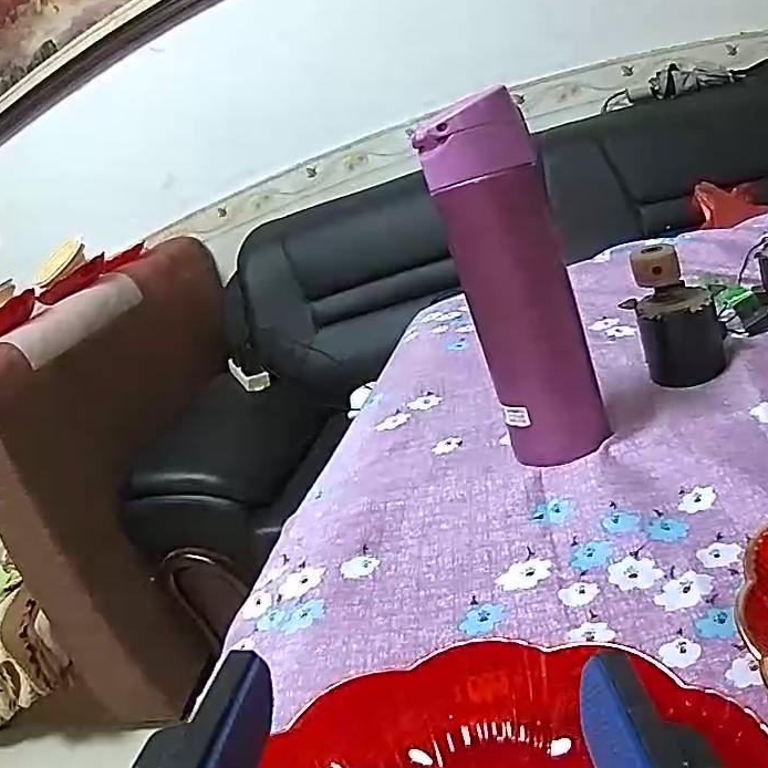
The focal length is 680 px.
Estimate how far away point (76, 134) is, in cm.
169.3
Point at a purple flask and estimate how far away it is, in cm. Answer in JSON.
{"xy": [476, 152], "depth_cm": 34.0}
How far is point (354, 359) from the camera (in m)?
1.576
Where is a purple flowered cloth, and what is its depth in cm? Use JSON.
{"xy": [666, 506], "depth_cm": 34.6}
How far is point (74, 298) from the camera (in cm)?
134.4
